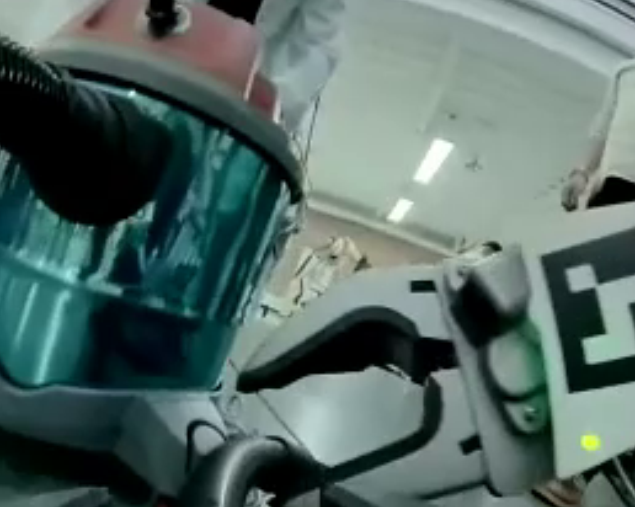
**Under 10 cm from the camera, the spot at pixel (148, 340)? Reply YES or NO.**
NO.

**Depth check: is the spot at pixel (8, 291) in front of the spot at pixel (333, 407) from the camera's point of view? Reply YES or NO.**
YES.

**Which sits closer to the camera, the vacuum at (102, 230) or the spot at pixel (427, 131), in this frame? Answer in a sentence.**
The vacuum at (102, 230) is nearer the lens.

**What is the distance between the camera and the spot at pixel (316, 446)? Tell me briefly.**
Roughly 54.4 cm from the viewpoint.

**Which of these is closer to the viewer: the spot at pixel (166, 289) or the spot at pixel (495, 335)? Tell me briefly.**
The spot at pixel (495, 335), I think.

